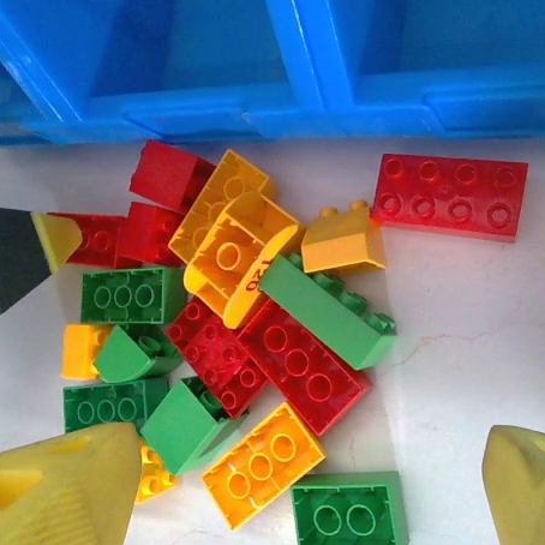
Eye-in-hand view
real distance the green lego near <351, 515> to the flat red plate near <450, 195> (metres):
0.15
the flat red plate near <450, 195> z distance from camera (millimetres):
205
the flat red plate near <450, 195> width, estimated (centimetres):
3
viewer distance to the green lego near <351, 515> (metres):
0.21
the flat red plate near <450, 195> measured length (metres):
0.06
